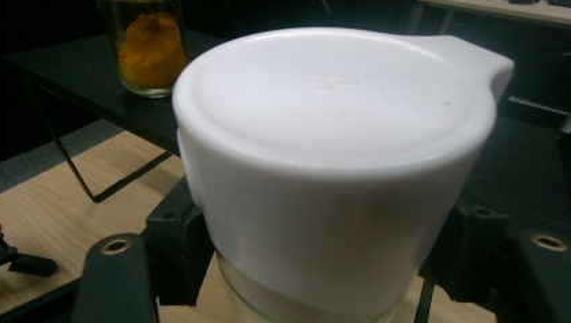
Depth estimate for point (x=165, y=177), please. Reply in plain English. In camera coordinates, point (x=165, y=177) has a depth of 454 mm.
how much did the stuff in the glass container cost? can't tell from the photo
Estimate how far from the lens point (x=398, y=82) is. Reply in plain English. The camera sees point (x=398, y=82) at a depth of 65 mm.
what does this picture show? a white plastic container or lid held up close between dark gripper jaws, with a glass jar of orange-yellow powder on a dark surface behind it.
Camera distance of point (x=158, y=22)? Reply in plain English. Point (x=158, y=22) appears at a camera distance of 206 mm.
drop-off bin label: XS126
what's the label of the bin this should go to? XS126
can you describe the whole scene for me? a big white rounded piece with a spout-like tab fills the middle of the view, with dark gripper fingers on either side of it. behind it on the left, a clear glass container of orange-yellow powder sits on a black raised surface with thin metal legs. below that is a light wood-look surface, and the background is mostly dark.
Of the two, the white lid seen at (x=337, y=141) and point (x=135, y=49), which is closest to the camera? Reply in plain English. In the depth comparison of the white lid seen at (x=337, y=141) and point (x=135, y=49), the closer one is the white lid seen at (x=337, y=141).
